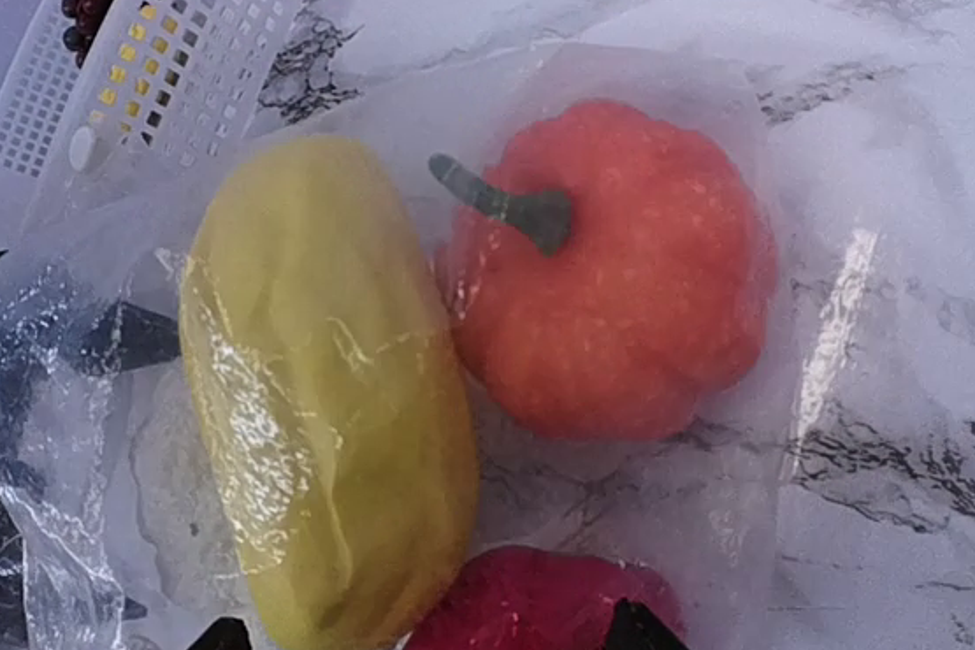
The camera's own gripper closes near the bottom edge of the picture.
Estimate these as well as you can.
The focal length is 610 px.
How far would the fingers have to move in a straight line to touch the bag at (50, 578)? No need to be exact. Close to 117 mm.
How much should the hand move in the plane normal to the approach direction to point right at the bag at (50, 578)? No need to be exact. Go 105 mm left and 35 mm down.
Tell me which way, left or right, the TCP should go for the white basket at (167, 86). Left, no doubt.
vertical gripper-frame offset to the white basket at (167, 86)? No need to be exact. Approximately 85 mm up.
